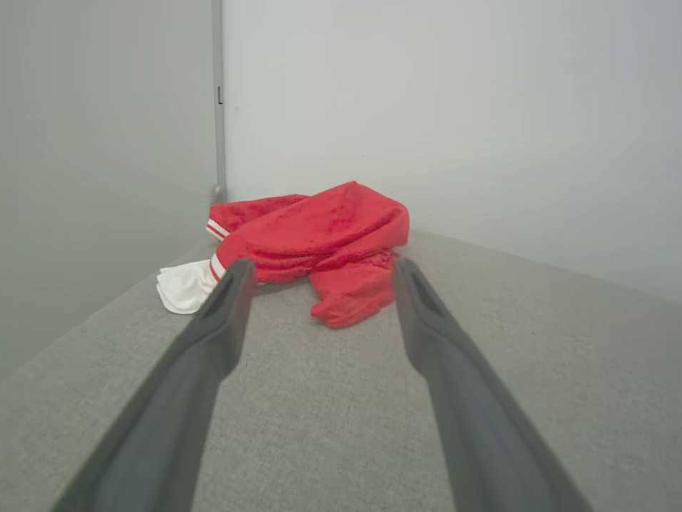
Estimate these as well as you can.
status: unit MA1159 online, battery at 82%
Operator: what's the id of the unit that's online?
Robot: the unit id is MA1159.
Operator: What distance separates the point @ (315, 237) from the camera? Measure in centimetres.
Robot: The depth is 34.9 cm.
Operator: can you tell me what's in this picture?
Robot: a crumpled red piece of fabric with white trim lies on a grey surface near pale walls, with two grey gripper fingers in the foreground.
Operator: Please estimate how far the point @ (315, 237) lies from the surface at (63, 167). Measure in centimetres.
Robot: Straight line: 42.3 cm.
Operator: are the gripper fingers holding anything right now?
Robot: no, there's nothing held between the fingers.
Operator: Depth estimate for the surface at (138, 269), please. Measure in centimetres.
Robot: Approximately 67.6 cm.
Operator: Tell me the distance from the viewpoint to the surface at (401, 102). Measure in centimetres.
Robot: Around 63.4 cm.
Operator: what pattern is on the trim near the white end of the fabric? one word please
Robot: stripes
